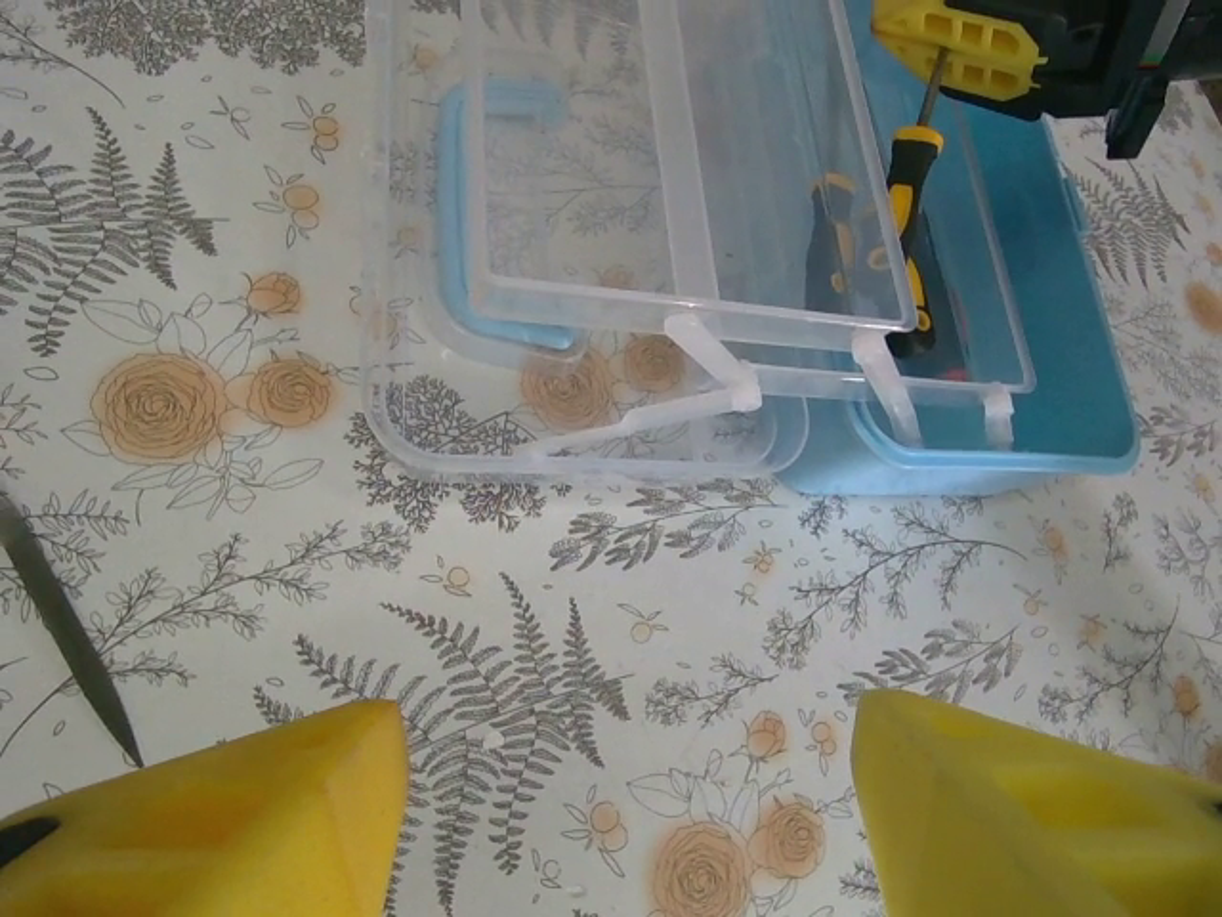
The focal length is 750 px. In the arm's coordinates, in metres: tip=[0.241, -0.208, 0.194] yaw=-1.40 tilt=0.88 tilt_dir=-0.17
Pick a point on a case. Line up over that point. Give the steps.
Case: pixel (997, 440)
Going straight down, the gripper lands at: (431, 738)
Error right in the picture ≈ 0.197 m
Error up in the picture ≈ 0.106 m
Picture right, in the arm's axes = (cos(yaw), sin(yaw)) = (cos(-1.40), sin(-1.40)) = (0.170, -0.985)
Picture up, in the arm's axes = (-sin(yaw), cos(yaw)) = (0.985, 0.170)
Move = error right × picture right + error up × picture up = 0.197 × (0.170, -0.985) + 0.106 × (0.985, 0.170) = (0.138, -0.176) m
Goal = tip + move = (0.241, -0.208) + (0.138, -0.176) = (0.379, -0.384) m
Length of the move = √(0.138² + (-0.176)²) = 0.224 m
Already lined up (within 0.02 m)? 0.224 ≥ 0.02, so no
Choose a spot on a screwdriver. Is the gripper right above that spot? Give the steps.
Screwdriver: pixel (909, 287)
Going straight down, the gripper lands at: (431, 738)
Error right in the picture ≈ 0.106 m
Error up in the picture ≈ 0.118 m
Picture right, in the arm's axes = (cos(yaw), sin(yaw)) = (cos(-1.40), sin(-1.40)) = (0.170, -0.985)
Picture up, in the arm's axes = (-sin(yaw), cos(yaw)) = (0.985, 0.170)
Move = error right × picture right + error up × picture up = 0.106 × (0.170, -0.985) + 0.118 × (0.985, 0.170) = (0.134, -0.084) m
Goal = tip + move = (0.241, -0.208) + (0.134, -0.084) = (0.375, -0.292) m
Length of the move = √(0.134² + (-0.084)²) = 0.158 m
Lined up (within 0.02 m)? 0.158 ≥ 0.02, so no
